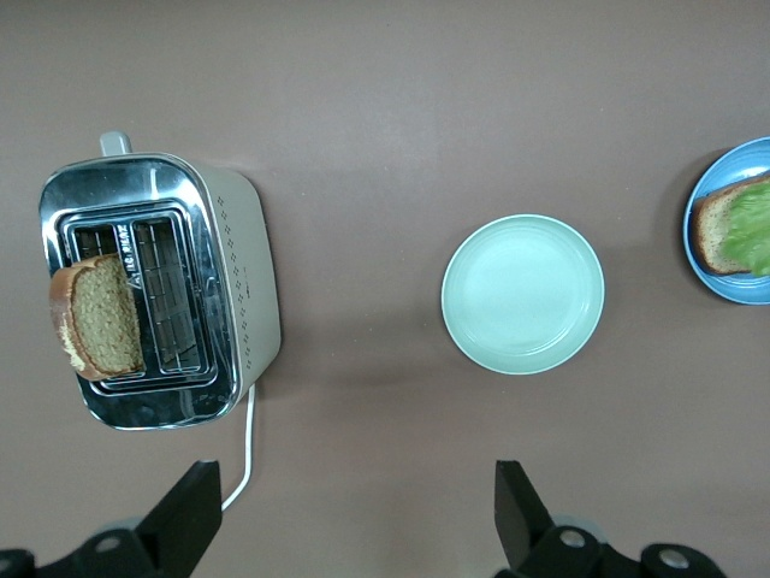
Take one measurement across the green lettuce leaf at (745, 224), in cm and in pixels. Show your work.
Actual size: about 8.9 cm
Edge pixels: (745, 189), (745, 266)
Apparent size = 266 - 189 = 77 px
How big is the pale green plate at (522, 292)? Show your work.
Actual size: about 19.7 cm
Edge pixels: (442, 294), (603, 294)
Apparent size = 603 - 442 = 161 px
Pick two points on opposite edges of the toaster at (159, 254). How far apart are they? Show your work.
Actual size: about 24.4 cm
Edge pixels: (134, 153), (201, 422)
Apparent size = sqrt((201 - 134)^2 + (422 - 153)^2) = 277 px
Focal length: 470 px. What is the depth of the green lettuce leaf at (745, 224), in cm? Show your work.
Distance = focal length * actual size / apparent size = 470 * 8.9 / 77 = 54.3 cm
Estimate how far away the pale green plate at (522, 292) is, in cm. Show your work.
Distance = focal length * actual size / apparent size = 470 * 19.7 / 161 = 57.5 cm
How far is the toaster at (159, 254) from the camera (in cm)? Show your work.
Distance = focal length * actual size / apparent size = 470 * 24.4 / 277 = 41.4 cm
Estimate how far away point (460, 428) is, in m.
0.621
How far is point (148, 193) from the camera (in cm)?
39.2
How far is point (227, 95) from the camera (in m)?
0.554
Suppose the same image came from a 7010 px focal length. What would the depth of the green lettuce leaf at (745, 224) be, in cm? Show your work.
Distance = focal length * actual size / apparent size = 7010 * 8.9 / 77 = 810.2 cm
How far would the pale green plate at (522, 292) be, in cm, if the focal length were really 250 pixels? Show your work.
Distance = focal length * actual size / apparent size = 250 * 19.7 / 161 = 30.6 cm
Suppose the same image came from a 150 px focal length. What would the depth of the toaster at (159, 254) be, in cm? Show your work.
Distance = focal length * actual size / apparent size = 150 * 24.4 / 277 = 13.2 cm
